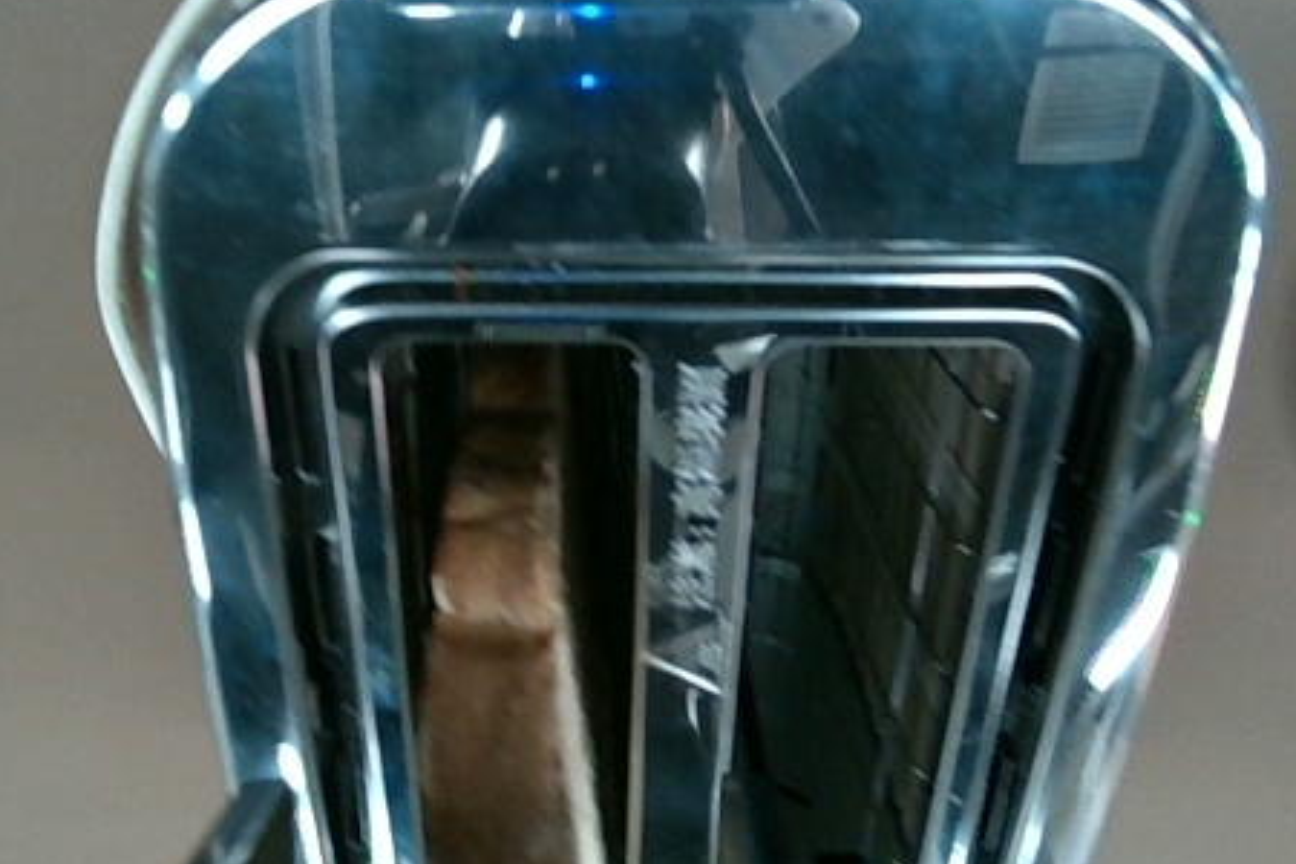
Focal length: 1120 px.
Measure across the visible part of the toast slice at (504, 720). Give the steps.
Physical span ≈ 2.3 cm
Opposite edges: (419, 729), (583, 713)
Span in pixels = √((583 - 419)² + (729 - 713)²) = 165 px
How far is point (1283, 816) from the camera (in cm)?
43.9
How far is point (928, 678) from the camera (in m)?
0.188
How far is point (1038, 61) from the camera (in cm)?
13.1
